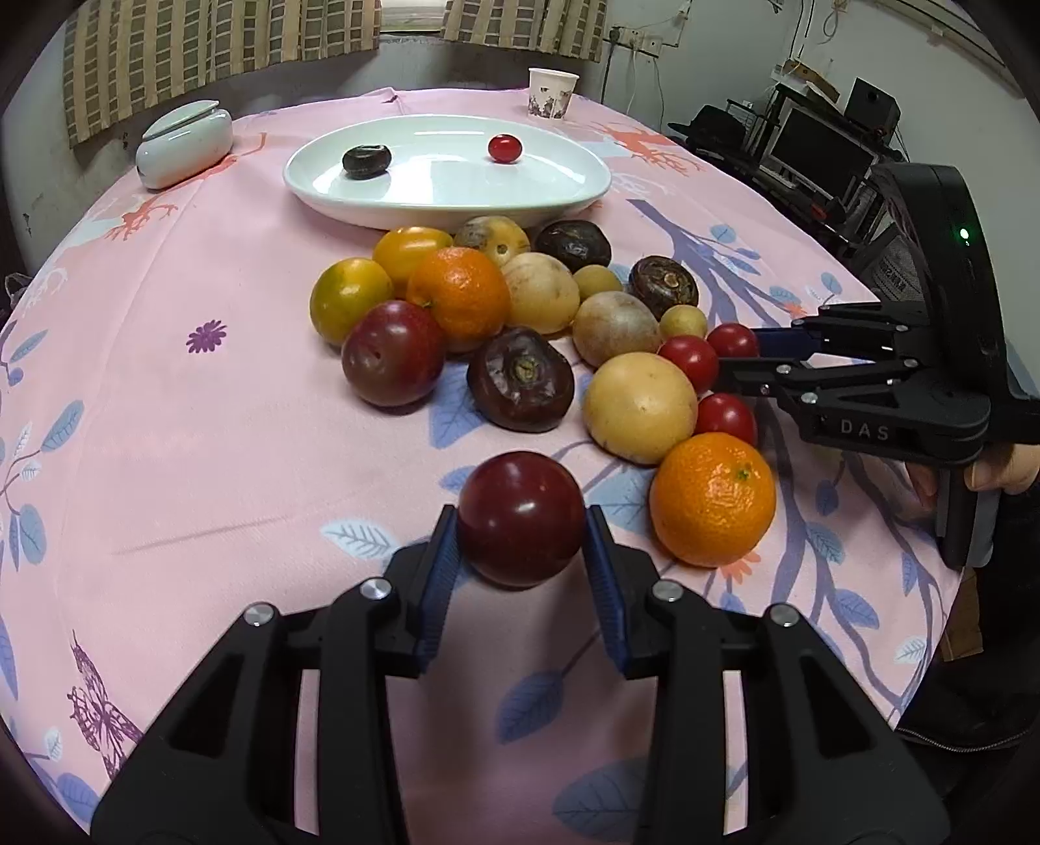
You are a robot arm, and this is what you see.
Q: Moving the dark brown fruit seen at (x=521, y=383) toward the paper cup: up or down, as seen in the picture?
A: up
Q: For grasp planning: is the width of the dark brown fruit seen at (x=521, y=383) more than 10 centimetres?
A: no
Q: i need to know: does the paper cup go farther from the camera or closer to the camera when it's moved to the dark brown fruit seen at (x=521, y=383)?
A: closer
Q: Would you say the white plate seen at (x=442, y=180) is farther from the viewer than the dark brown fruit seen at (x=521, y=383), or closer to the viewer?
A: farther
